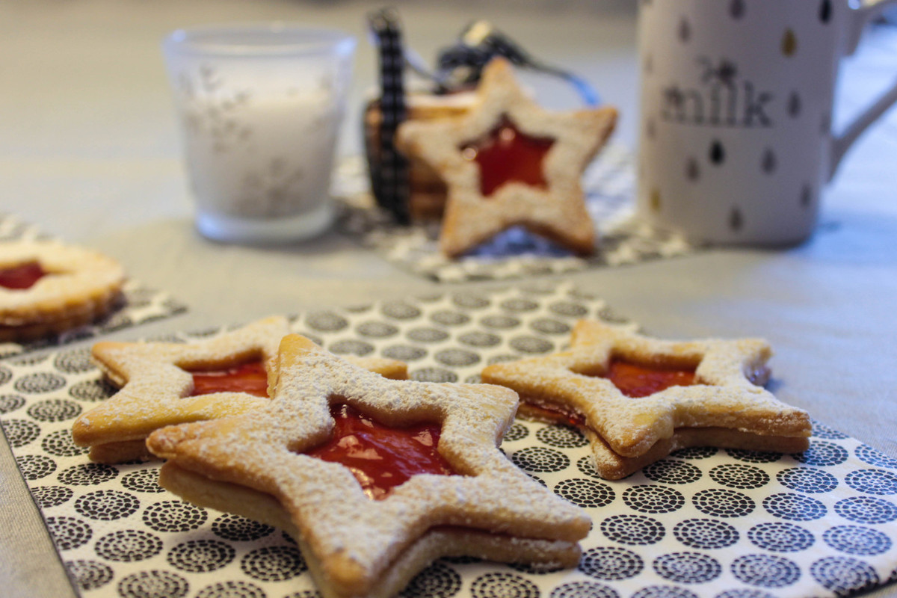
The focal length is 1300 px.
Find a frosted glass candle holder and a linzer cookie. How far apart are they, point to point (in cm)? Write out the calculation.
Frosted glass candle holder: at (259, 125), depth ≈ 40.1 cm
Linzer cookie: at (185, 386), depth ≈ 28.0 cm
Gap in the image plane ≈ 7.3 cm
Depth gap = 40.1 − 28.0 = 12.1 cm
Straight-line distance = √(gap in the image plane² + depth gap²) = √(7.3² + 12.1²) = 14.1 cm
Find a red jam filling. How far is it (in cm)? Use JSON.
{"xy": [382, 451], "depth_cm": 25.1}
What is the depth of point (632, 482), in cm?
26.6
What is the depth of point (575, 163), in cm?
40.3
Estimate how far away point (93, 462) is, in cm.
27.1
